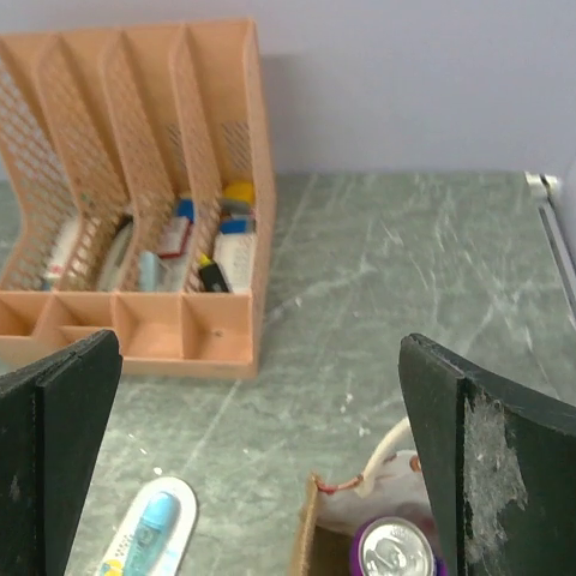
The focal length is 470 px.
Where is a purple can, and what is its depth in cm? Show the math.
Position in the image: (391, 546)
Edges: (352, 546), (430, 546)
Size in pixels = 430 − 352 = 78 px
Real size ≈ 5.7 cm
Depth = focal length × real size ÷ size in pixels = 470 × 5.7 ÷ 78 = 34.3 cm
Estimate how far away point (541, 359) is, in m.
0.547
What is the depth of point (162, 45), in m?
0.557
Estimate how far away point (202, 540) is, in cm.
46.8
